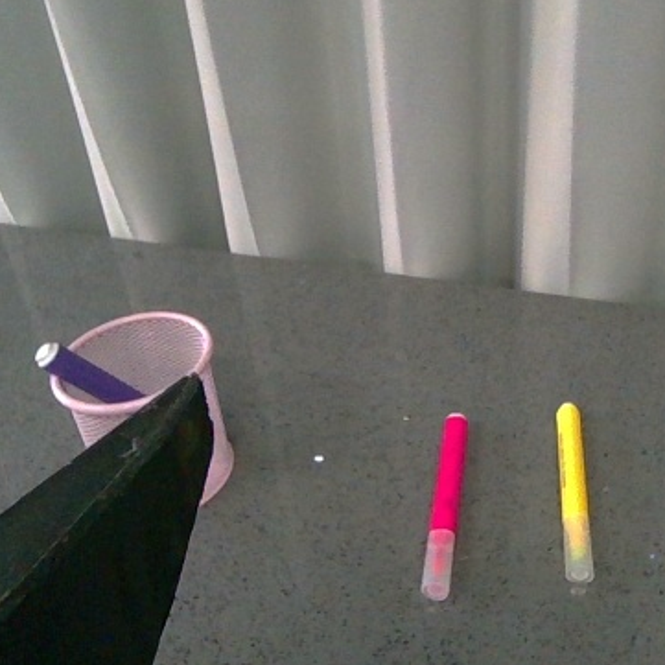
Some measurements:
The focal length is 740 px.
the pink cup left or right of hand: Left.
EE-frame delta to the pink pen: Left by 0.3 cm, down by 29.0 cm and forward by 24.0 cm.
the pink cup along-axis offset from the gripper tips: 30.4 cm.
